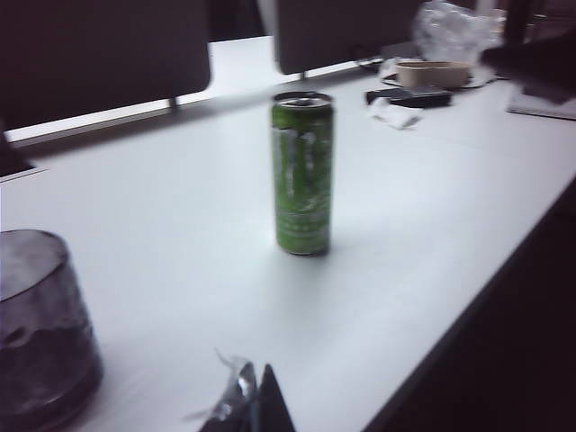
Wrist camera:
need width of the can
2.0in.
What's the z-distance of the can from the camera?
13.0in.
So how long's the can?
5.9in.
